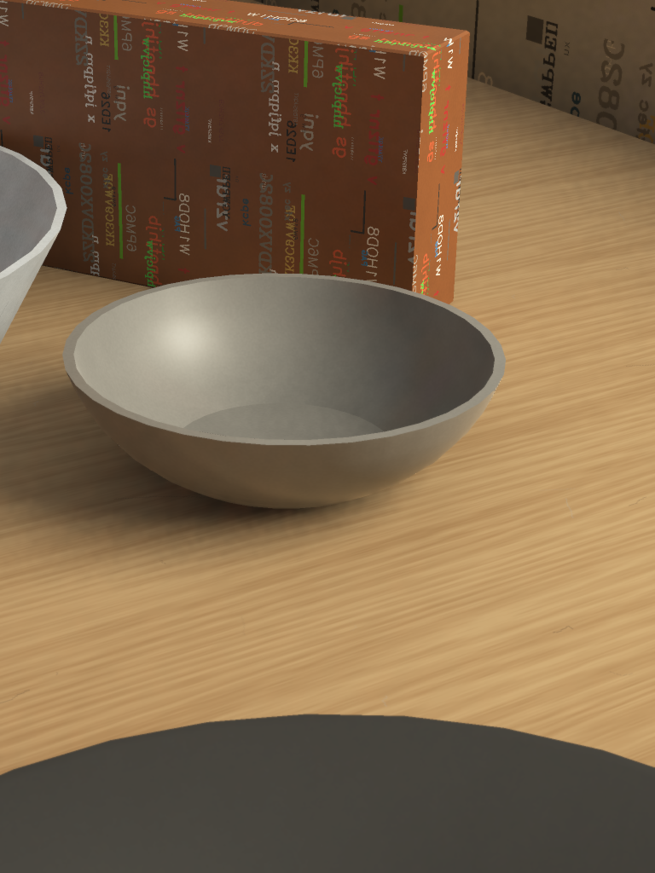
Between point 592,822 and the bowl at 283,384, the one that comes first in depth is point 592,822.
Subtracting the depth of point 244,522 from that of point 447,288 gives 0.140 m.
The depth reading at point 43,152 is 0.608 m.
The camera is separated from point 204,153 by 0.580 m.
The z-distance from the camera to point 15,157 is 0.592 m.
